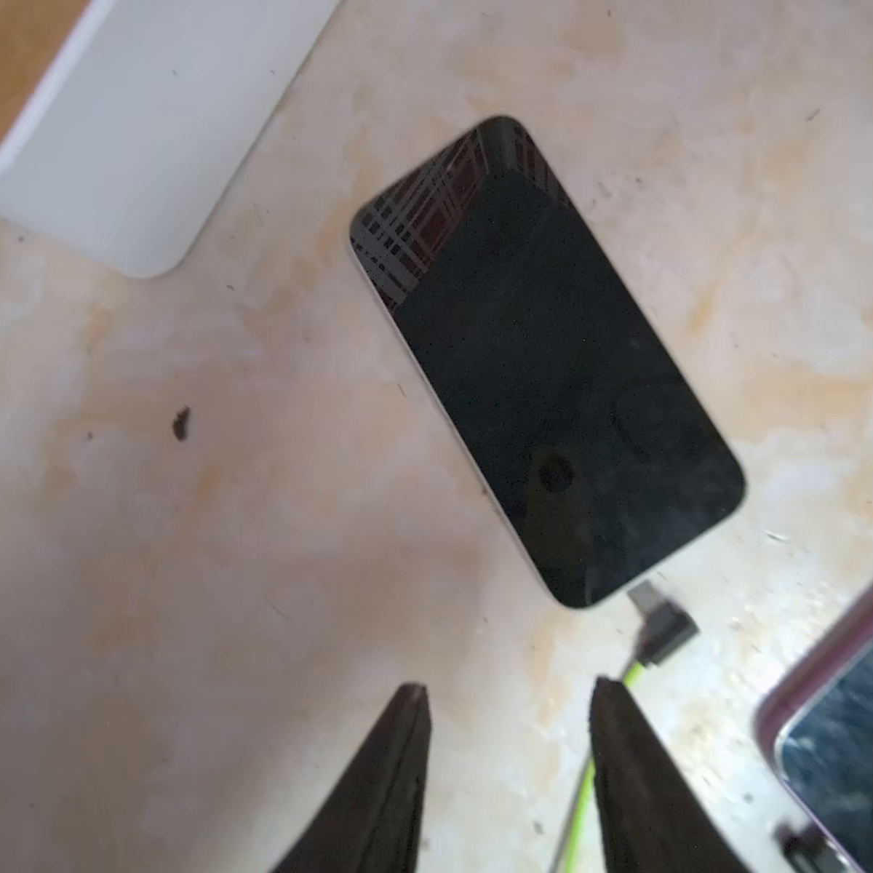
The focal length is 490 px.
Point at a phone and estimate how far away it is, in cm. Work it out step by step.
Location: (604, 459)
Edges: (416, 169), (663, 557)
Span in pixels = √((663 - 416)² + (557 - 169)²) = 460 px
Physical span ≈ 14.4 cm
Distance = focal length × physical span / span in pixels = 490 × 14.4 / 460 = 15.3 cm
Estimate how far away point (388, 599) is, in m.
0.163
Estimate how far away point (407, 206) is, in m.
0.167
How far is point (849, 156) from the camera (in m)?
0.163
